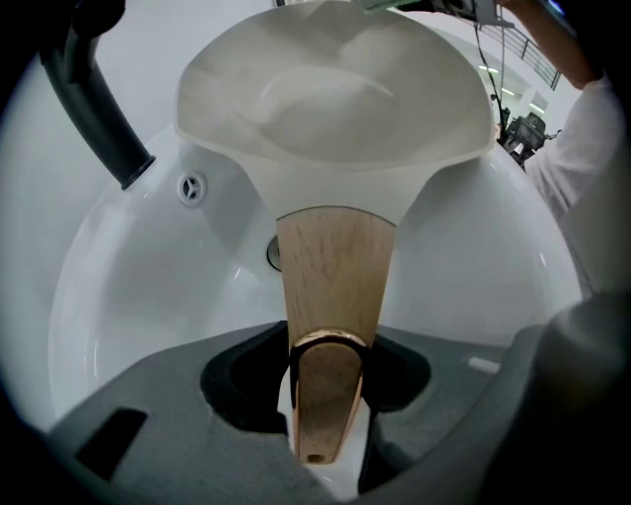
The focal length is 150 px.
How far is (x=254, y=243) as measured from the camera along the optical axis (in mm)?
176

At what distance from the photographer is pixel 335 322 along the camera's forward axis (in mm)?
61

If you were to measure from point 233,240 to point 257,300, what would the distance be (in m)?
0.074

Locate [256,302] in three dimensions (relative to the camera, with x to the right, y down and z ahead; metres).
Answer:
(-0.067, 0.060, 0.159)

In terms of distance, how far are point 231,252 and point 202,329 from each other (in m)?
0.087

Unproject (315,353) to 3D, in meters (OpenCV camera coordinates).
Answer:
(0.000, 0.048, 0.060)

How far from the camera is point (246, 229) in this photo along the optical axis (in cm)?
16.5

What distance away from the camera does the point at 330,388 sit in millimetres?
62

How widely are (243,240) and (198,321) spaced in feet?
0.323

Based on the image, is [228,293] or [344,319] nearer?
[344,319]

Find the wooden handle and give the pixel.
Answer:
(333, 280)

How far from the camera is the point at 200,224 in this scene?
0.116 meters

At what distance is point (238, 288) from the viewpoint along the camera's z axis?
0.496 feet

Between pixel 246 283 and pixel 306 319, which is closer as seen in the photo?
pixel 306 319

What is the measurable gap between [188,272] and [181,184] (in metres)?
0.076

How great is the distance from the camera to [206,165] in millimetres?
108

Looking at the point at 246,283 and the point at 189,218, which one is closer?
the point at 189,218

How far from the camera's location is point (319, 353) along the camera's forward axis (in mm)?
60
